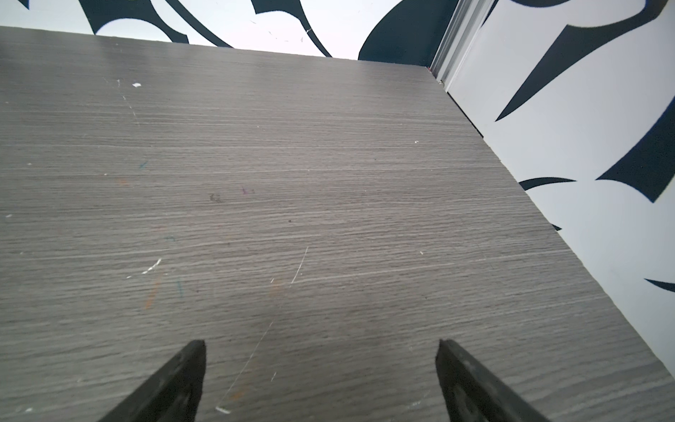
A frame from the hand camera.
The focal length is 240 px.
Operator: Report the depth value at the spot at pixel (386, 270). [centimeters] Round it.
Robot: Roughly 18 cm from the viewpoint.
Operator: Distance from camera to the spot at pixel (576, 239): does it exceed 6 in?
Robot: Yes
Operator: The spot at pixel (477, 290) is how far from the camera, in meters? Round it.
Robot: Estimated at 0.18 m.
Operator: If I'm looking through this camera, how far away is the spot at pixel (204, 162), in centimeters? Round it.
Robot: 20 cm from the camera.
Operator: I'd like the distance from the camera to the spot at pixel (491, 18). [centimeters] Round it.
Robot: The depth is 37 cm.
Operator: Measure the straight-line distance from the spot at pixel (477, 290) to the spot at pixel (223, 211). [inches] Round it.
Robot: I'd say 8 in.
